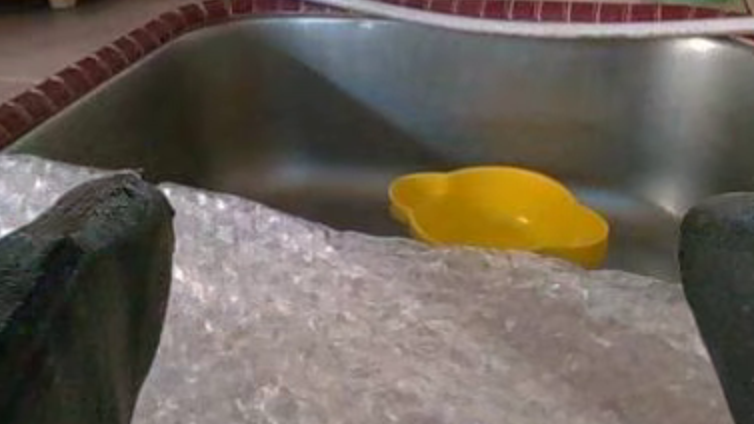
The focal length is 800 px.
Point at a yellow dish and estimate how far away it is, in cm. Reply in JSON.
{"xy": [497, 213], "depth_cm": 54.3}
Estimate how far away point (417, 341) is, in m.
0.19
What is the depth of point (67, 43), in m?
0.53
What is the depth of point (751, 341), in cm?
8.5
